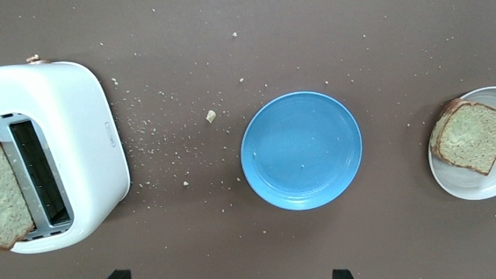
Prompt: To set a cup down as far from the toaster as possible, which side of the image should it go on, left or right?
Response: right

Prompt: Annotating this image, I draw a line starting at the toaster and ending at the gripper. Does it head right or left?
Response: right

